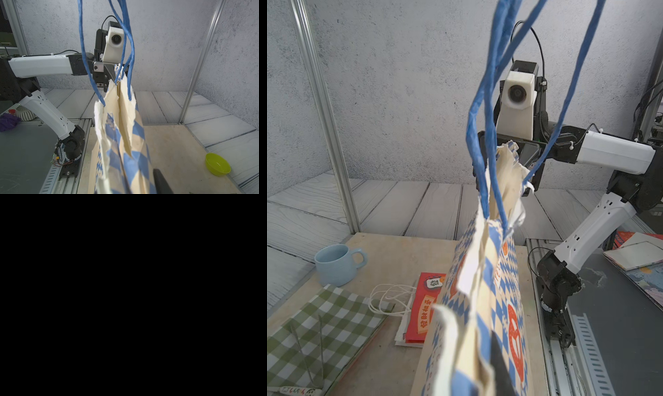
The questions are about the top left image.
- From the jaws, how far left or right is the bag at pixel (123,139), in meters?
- Left: 0.010 m
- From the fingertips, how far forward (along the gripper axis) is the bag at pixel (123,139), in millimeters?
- 13 mm
